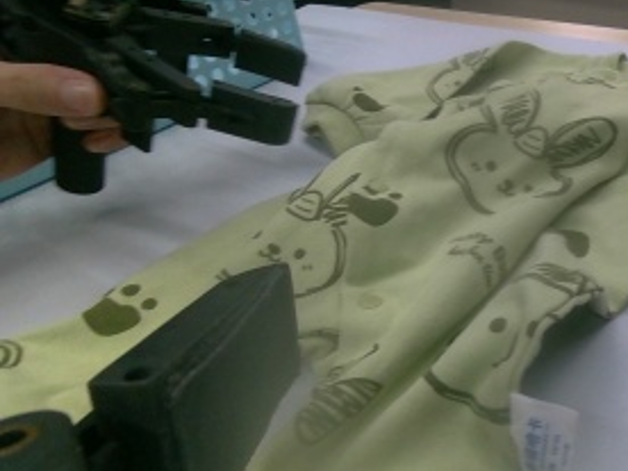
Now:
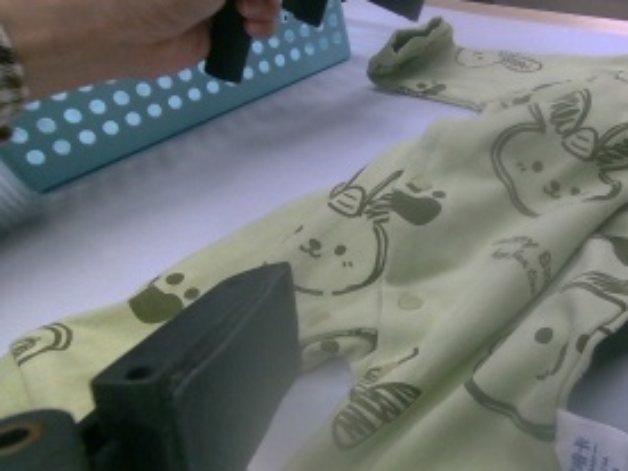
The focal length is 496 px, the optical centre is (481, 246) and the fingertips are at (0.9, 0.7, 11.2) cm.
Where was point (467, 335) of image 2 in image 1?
[426, 330]
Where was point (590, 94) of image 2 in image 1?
[540, 95]
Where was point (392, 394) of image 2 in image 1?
[353, 390]
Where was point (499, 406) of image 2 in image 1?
[457, 395]
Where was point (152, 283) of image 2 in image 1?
[107, 295]
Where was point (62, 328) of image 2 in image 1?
[12, 346]
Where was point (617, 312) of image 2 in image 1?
[565, 299]
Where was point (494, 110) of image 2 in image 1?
[450, 112]
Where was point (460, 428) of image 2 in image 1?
[422, 419]
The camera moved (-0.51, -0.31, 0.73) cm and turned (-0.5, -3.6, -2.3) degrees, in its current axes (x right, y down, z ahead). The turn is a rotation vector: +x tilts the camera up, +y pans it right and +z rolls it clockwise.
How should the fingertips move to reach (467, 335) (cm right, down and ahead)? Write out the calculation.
Same point in image 1: (426, 330)
Lens distortion: small
With the camera's turn undone = (426, 330) rotated by (0.5, 3.6, 2.3) degrees = (454, 323)
Disparity in x = 454 - 467 = -13 px
Pixels from centre = 454 - 481 = -27 px
Depth = (focal length * move right - pixels from centre * move ahead) / disparity = (496 * (-0.51) - (-27) * 0.73) / (-13) = (-252.96 - (-19.71)) / (-13) = -233.25 / (-13) = 17.9 cm
Right of the camera = (x - centre x) * depth / focal length = (467 - 481) * 17.9 / 496 = -0.5 cm
Down from the camera = (y - centre y) * depth / focal length = (335 - 246) * 17.9 / 496 = 3.2 cm
From the fingertips = (right, down, depth) - fingertips = (-0.5, 3.2, 17.9) - (0.9, 0.7, 11.2) = (-1.4, 2.5, 6.7) cm
Would the fingertips close on that exact spot? no
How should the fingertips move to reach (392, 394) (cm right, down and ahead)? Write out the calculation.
Same point in image 1: (353, 390)
Lens distortion: small
With the camera's turn undone = (353, 390) rotated by (0.5, 3.6, 2.3) degrees = (381, 379)
Disparity in y = 379 - 394 = -15 px
Pixels from centre = 379 - 246 = 133 px
Depth = (focal length * move down - pixels from centre * move ahead) / disparity = (496 * (-0.31) - 133 * 0.73) / (-15) = (-153.76 - 97.09) / (-15) = -250.85 / (-15) = 16.7 cm
Right of the camera = (x - centre x) * depth / focal length = (392 - 481) * 16.7 / 496 = -3.0 cm
Down from the camera = (y - centre y) * depth / focal length = (394 - 246) * 16.7 / 496 = 5.0 cm
From the fingertips = (right, down, depth) - fingertips = (-3.0, 5.0, 16.7) - (0.9, 0.7, 11.2) = (-3.9, 4.3, 5.5) cm
Would the fingertips close on that exact spot? no
